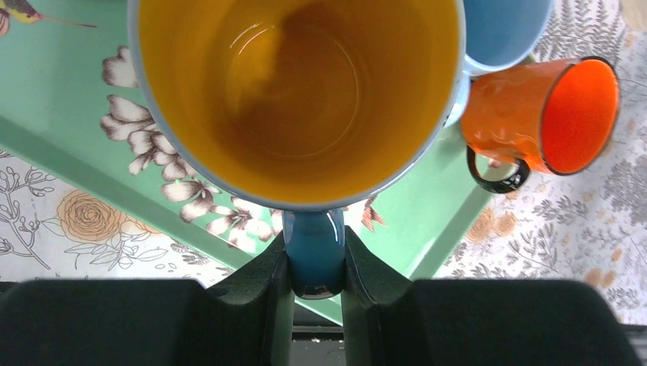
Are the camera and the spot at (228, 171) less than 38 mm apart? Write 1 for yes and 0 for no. 0
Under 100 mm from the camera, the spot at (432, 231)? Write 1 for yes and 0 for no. 0
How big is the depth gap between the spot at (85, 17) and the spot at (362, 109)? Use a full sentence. The distance from the camera to the spot at (85, 17) exceeds that to the spot at (362, 109) by 59 mm.
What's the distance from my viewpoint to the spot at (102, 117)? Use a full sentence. In camera coordinates, the spot at (102, 117) has a depth of 209 mm.
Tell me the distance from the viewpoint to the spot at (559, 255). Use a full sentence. Judging by eye, the spot at (559, 255) is 428 mm from the camera.
